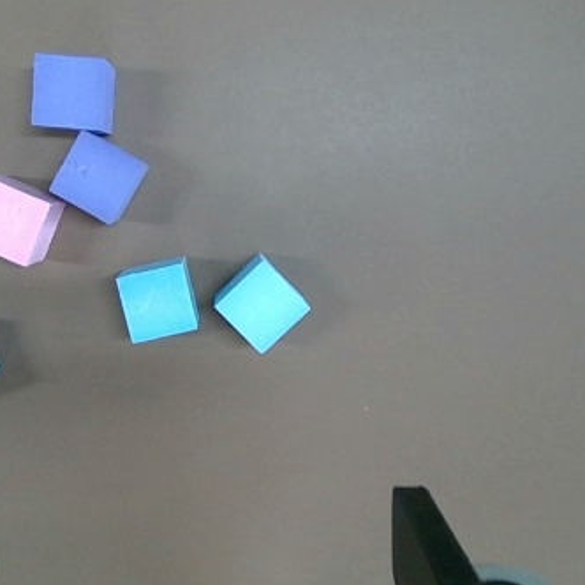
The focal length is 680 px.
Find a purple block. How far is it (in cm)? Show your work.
Pixel: (101, 175)
Endpoints: (66, 160), (133, 196)
Size in the image = √((133 − 66)² + (196 − 160)²) = 76 px
Actual size ≈ 6.4 cm
Depth = focal length × actual size ÷ size in the image = 680 × 6.4 ÷ 76 = 57.3 cm
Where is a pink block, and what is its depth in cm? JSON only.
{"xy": [11, 219], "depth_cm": 58.4}
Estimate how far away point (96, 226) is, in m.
0.64
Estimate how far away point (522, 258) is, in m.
0.65
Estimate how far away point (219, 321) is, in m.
0.65
